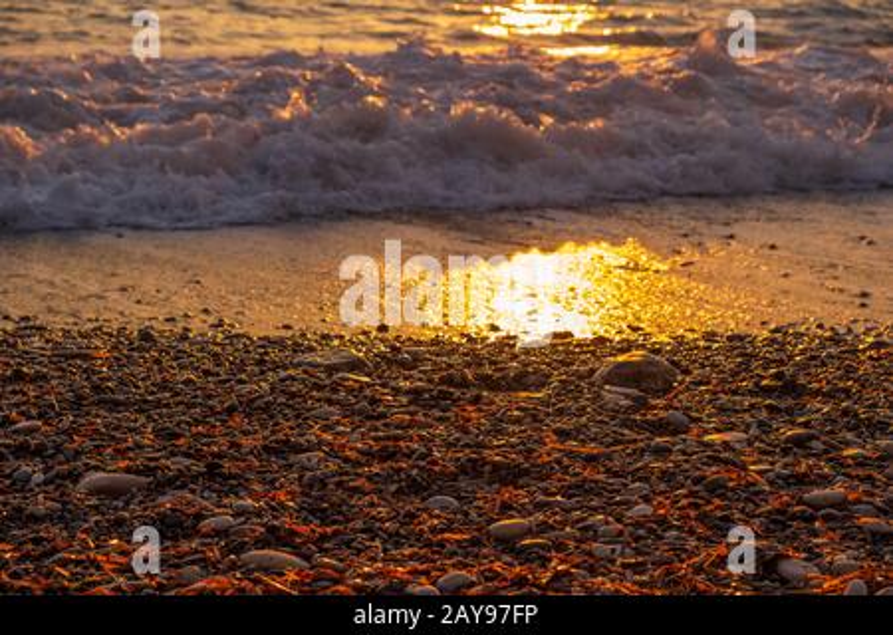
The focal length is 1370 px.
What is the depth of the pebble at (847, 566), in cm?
360.2
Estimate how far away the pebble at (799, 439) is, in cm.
458.2
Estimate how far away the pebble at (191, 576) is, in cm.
351.8
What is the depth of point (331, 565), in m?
3.584
